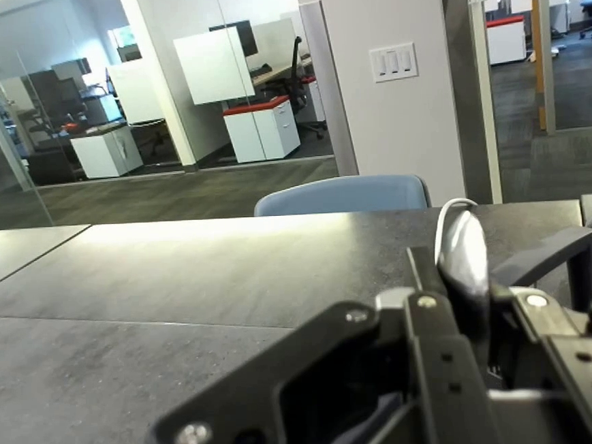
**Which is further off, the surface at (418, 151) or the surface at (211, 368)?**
The surface at (418, 151) is more distant.

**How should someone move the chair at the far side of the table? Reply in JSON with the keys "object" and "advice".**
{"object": "blue chair", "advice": "Hold it by the top of the backrest and pull it straight back from the table."}

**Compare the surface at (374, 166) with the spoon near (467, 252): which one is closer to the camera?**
The spoon near (467, 252), by the look of it.

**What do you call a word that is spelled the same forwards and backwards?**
A palindrome

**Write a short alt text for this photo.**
A black robotic gripper holds a shiny, rounded silver object above a grey table in an office.

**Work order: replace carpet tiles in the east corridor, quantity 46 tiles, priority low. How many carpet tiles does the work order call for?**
The work order calls for 46 tiles.

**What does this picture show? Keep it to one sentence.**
It shows a grey tabletop with a gripper in the foreground, a blue chair behind the table, and glass-walled offices with desks and cabinets in the background.

